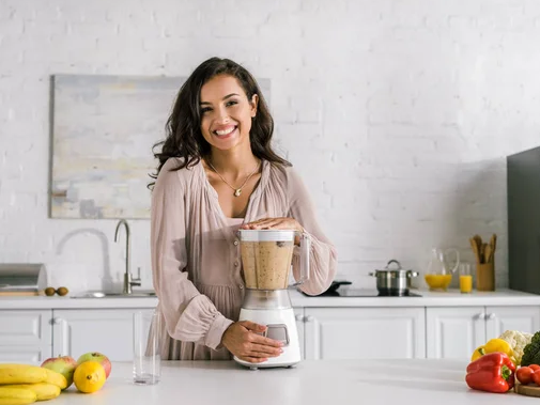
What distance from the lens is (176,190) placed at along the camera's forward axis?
2.29 m

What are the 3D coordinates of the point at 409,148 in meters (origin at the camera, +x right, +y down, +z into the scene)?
(0.86, -0.34, 4.58)

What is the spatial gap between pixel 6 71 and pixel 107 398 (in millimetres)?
3152

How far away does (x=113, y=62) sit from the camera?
4446mm

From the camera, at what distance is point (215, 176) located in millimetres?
2440

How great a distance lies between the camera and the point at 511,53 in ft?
15.3

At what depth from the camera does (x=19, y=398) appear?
1.62 m

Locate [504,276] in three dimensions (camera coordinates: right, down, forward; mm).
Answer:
(1456, 459, 4626)

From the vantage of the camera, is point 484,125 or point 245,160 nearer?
point 245,160

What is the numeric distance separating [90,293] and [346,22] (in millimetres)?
2239

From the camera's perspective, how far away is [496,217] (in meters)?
4.65

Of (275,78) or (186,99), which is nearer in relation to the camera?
(186,99)

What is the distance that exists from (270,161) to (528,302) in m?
2.14

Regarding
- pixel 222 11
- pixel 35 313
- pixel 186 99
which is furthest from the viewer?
pixel 222 11

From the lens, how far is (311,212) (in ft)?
8.03

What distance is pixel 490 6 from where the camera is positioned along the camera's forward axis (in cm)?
466

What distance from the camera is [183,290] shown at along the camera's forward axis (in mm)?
2181

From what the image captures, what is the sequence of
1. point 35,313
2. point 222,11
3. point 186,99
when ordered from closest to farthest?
1. point 186,99
2. point 35,313
3. point 222,11

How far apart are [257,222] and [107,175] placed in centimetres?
246

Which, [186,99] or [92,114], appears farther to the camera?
[92,114]

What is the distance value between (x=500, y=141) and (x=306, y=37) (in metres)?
1.38

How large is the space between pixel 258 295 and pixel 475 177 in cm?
288

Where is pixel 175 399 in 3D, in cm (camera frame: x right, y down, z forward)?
(-22, 45, 172)
